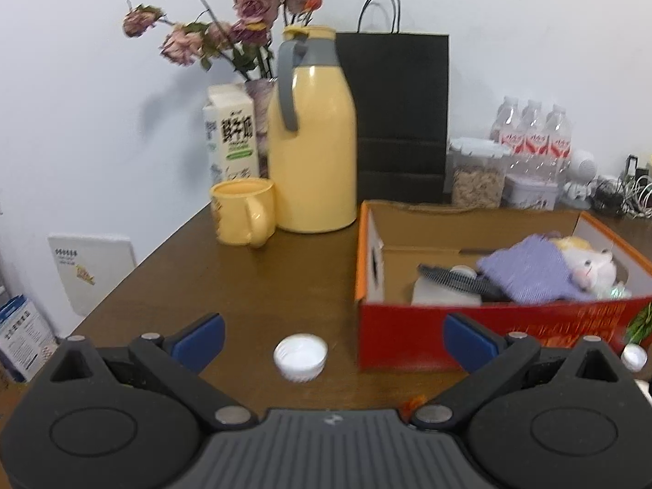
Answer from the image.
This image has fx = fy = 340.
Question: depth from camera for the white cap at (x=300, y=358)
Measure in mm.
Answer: 262 mm.

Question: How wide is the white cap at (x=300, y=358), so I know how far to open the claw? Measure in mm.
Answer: 43 mm.

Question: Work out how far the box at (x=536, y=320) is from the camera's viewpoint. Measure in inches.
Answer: 9 in.

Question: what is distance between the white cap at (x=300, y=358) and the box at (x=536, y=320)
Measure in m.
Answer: 0.19 m.

